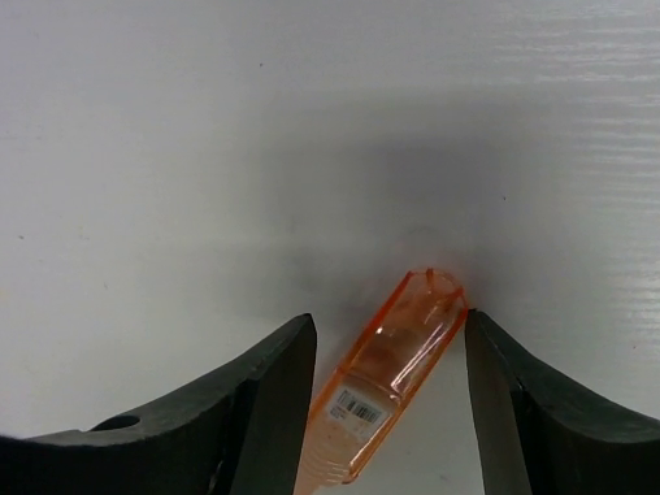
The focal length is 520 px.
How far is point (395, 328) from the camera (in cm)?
15.1
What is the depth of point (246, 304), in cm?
16.2
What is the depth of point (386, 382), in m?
0.151
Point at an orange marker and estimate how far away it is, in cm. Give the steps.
Pixel: (403, 341)
Edge pixels: (336, 368), (402, 413)
Apparent size = sqrt((402 - 336)^2 + (413 - 368)^2) = 80 px
Physical size: about 2.4 cm
Distance from the camera = focal length * physical size / apparent size = 520 * 2.4 / 80 = 15.6 cm
